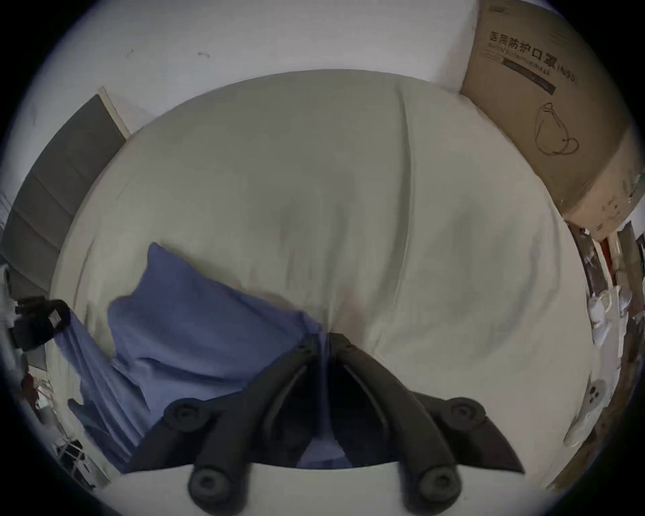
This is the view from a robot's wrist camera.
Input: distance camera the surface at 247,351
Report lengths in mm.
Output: about 113 millimeters
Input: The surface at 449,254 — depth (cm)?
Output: about 13.4 centimeters
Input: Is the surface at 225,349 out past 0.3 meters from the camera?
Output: no
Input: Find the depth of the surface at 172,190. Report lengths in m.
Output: about 0.189 meters
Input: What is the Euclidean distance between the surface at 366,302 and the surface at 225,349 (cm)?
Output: about 10.5 centimeters
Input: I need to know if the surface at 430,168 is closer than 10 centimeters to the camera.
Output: no
